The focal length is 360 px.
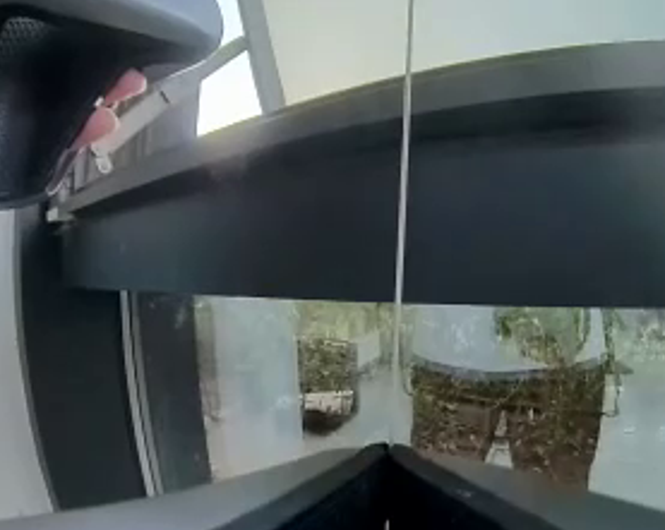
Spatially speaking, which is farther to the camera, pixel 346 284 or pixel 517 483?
pixel 346 284

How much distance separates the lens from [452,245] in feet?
0.45

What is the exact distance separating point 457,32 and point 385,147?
1.285 feet

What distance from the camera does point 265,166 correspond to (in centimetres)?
18.8

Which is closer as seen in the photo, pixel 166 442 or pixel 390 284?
pixel 390 284

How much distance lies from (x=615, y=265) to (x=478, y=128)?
72 millimetres

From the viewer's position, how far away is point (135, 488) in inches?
16.94

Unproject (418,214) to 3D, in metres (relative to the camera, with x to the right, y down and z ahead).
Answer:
(0.035, -0.021, 0.145)

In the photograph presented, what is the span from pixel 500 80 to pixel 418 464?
126 mm

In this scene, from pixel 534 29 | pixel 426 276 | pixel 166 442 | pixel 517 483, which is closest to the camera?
pixel 517 483

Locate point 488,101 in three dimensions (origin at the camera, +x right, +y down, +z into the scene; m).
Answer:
(0.052, -0.057, 0.110)

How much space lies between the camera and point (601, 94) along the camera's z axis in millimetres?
91

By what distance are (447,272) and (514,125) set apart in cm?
6.3

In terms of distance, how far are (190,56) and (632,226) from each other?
18.1 cm

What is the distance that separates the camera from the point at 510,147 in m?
0.12

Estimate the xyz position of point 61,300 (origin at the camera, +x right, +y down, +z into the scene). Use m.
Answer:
(-0.308, 0.039, 0.371)

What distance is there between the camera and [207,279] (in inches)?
8.75

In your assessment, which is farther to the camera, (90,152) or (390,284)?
(90,152)

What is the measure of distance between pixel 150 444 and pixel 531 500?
1.707 feet

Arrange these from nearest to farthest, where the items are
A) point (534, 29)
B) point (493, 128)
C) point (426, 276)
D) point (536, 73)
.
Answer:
point (536, 73) < point (493, 128) < point (426, 276) < point (534, 29)

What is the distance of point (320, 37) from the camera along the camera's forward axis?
50.9 centimetres

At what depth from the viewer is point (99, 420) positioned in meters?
0.41

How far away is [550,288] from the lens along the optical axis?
0.387 ft
